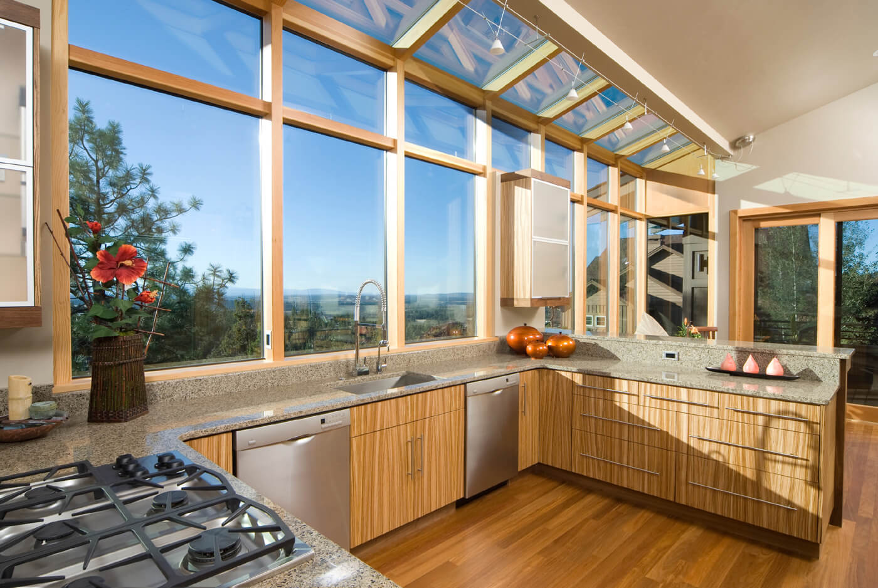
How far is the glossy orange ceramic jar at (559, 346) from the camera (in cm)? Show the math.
Opposite edges: (546, 345), (576, 345)
Physical span ≈ 23.4 cm
Span in pixels = 576 - 546 = 30 px
Focal length ≈ 490 px
Depth = focal length · physical span / span in pixels = 490 · 23.4 / 30 = 382.2 cm
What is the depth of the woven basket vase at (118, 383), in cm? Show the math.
Opposite edges: (118, 335), (118, 422)
Physical span ≈ 33.7 cm
Span in pixels = 422 - 335 = 87 px
Depth = focal length · physical span / span in pixels = 490 · 33.7 / 87 = 189.8 cm
